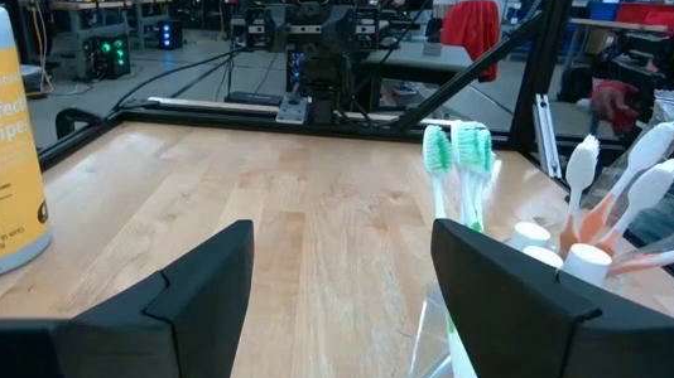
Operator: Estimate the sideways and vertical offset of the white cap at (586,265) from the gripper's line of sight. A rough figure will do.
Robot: Translate 17 cm to the right and 9 cm down.
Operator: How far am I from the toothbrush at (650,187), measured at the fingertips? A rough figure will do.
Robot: My estimate: 22 cm.
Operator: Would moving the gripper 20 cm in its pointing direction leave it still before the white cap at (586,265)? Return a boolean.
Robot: False
